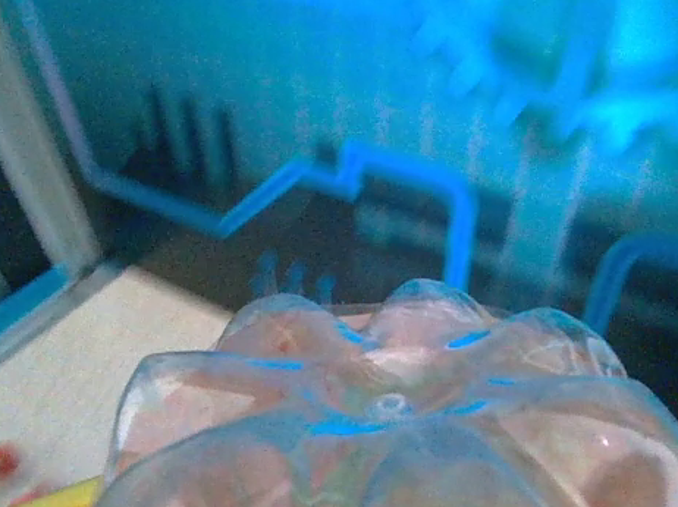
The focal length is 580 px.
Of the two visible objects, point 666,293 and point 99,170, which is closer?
point 666,293

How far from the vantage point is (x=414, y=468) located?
0.218ft

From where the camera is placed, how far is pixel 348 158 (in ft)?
1.550

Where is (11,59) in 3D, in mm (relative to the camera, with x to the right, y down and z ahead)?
(-355, -212, 653)

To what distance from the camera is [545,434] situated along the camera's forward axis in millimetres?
72

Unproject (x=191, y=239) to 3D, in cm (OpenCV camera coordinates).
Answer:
(-16.8, -1.6, 67.7)

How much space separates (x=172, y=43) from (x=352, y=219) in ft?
0.714

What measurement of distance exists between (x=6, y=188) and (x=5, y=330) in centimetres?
18.4

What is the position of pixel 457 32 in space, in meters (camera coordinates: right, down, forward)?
(0.075, -0.141, 0.361)

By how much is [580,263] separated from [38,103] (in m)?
0.621

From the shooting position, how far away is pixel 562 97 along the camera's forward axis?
34.5 centimetres

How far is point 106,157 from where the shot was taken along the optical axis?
677 mm

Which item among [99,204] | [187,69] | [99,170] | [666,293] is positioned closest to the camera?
[666,293]

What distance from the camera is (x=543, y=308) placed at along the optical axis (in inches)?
17.52

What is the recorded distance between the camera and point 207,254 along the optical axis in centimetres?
67.6

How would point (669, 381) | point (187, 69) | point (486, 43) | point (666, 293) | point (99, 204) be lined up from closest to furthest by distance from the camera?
point (486, 43) → point (666, 293) → point (669, 381) → point (187, 69) → point (99, 204)

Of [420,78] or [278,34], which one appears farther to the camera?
[278,34]

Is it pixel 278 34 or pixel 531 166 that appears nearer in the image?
pixel 531 166

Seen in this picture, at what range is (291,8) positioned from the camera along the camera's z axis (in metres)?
0.421

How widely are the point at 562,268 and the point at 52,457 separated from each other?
20.60 inches

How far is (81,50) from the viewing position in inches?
23.08

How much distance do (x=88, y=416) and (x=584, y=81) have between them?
0.577m

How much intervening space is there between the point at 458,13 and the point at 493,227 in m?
0.157
